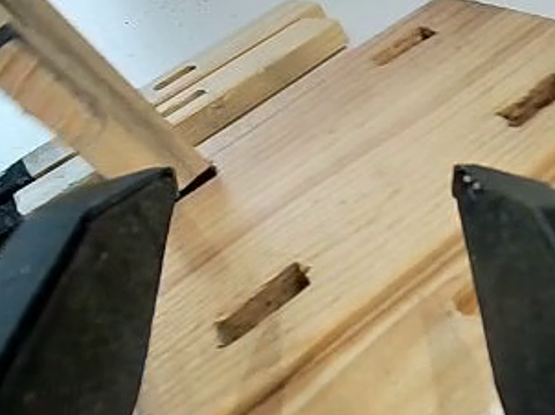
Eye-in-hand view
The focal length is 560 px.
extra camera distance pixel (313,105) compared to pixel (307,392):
8.5 centimetres
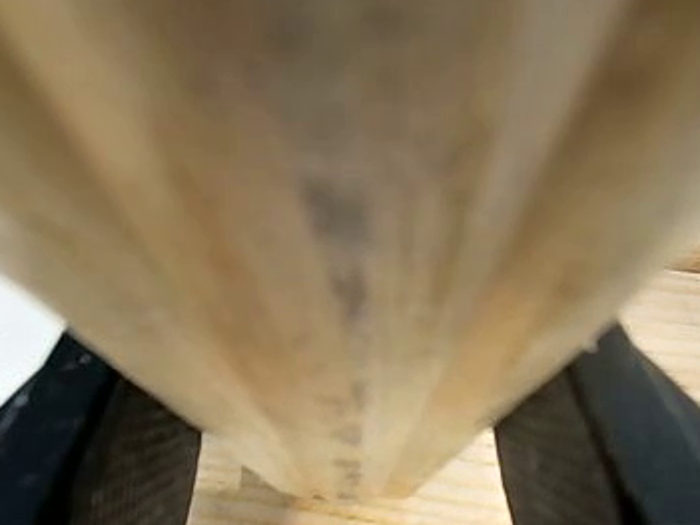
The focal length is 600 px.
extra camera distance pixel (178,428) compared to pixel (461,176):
3.6 centimetres
